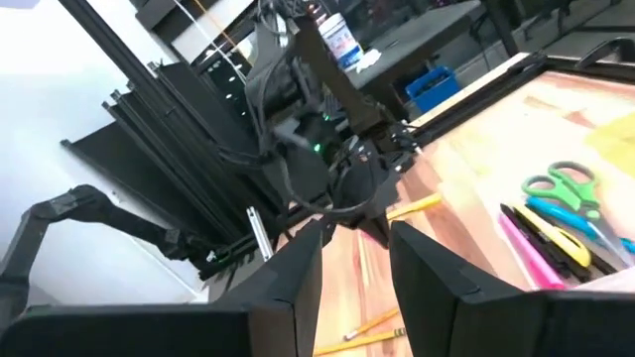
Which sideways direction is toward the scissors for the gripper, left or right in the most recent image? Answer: right
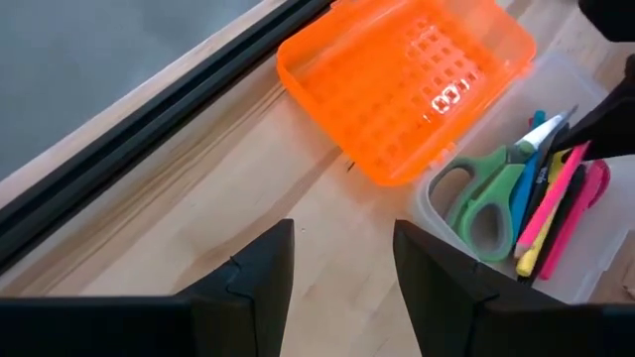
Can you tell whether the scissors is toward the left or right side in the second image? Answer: right
